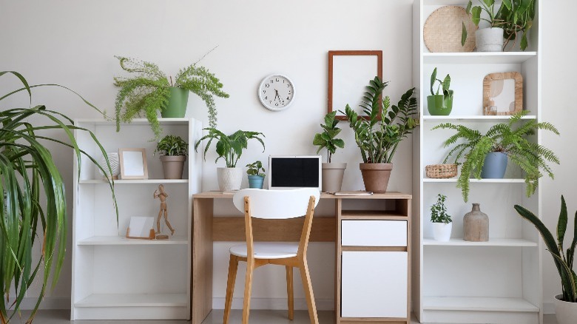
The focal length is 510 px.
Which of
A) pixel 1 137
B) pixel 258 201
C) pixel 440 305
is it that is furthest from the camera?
pixel 440 305

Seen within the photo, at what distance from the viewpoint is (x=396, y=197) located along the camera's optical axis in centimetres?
299

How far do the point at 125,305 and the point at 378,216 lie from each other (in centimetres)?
169

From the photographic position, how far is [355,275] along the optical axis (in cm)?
298

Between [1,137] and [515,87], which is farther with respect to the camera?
[515,87]

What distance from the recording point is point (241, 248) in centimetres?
297

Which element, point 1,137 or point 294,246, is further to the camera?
point 294,246

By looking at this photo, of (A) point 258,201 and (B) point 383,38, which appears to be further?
(B) point 383,38

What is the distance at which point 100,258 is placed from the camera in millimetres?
3525

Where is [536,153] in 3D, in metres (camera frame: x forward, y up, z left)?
(3.14, 0.05, -1.53)

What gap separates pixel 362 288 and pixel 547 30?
2.15 metres

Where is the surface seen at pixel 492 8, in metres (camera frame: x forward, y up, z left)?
(3.27, 0.99, -1.31)

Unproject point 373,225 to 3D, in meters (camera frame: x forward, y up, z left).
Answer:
(3.00, -0.38, -0.50)

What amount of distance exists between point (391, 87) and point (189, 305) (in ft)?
6.45

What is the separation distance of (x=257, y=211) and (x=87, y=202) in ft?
4.55

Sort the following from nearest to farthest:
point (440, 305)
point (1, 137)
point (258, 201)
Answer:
point (1, 137)
point (258, 201)
point (440, 305)

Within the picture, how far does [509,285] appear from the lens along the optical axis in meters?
3.43

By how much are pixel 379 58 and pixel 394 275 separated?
1.46 meters

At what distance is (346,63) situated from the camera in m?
3.50

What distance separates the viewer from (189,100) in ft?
11.6

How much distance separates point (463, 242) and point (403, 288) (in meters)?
0.53

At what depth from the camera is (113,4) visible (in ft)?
11.7

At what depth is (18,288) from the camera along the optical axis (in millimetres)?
3412
